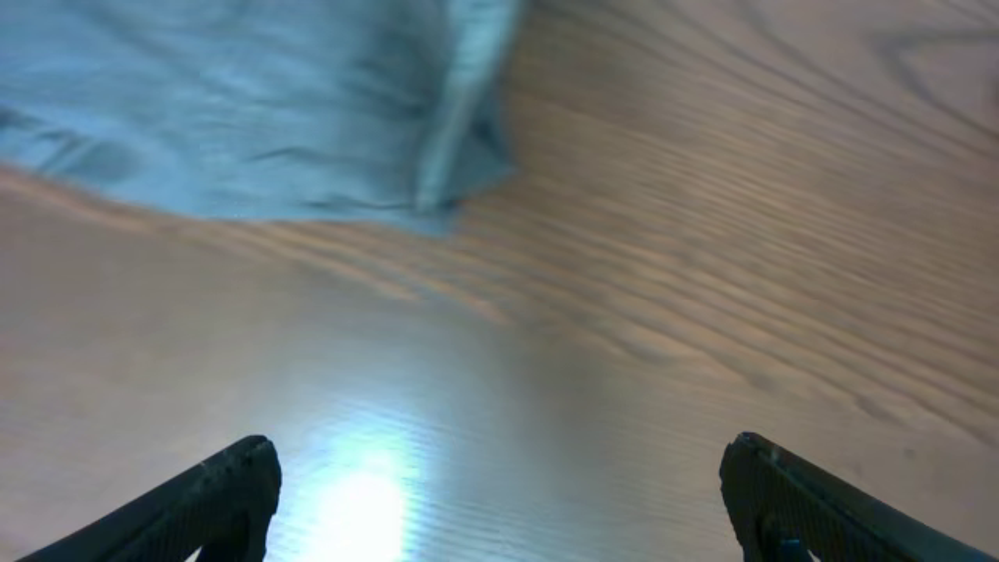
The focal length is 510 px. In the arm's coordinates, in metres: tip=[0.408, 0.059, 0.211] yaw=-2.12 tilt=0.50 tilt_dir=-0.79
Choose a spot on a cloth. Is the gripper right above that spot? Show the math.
Cloth: pixel (234, 110)
Spot straight below the gripper: (456, 346)
Offset right in the image: about -0.110 m
Offset up in the image: about 0.120 m
Image right, in the arm's axes = (cos(yaw), sin(yaw)) = (cos(-2.12), sin(-2.12)) = (-0.522, -0.853)
Image up, in the arm's axes = (-sin(yaw), cos(yaw)) = (0.853, -0.522)
Move = offset right * image right + offset up * image up = -0.110 * (-0.522, -0.853) + 0.120 * (0.853, -0.522) = (0.160, 0.031) m
Goal = tip + move = (0.408, 0.059) + (0.160, 0.031) = (0.568, 0.090) m
Length of the move = sqrt(0.160^2 + 0.031^2) = 0.163 m
Lined up (within 0.02 m)? 0.163 >= 0.02, so no
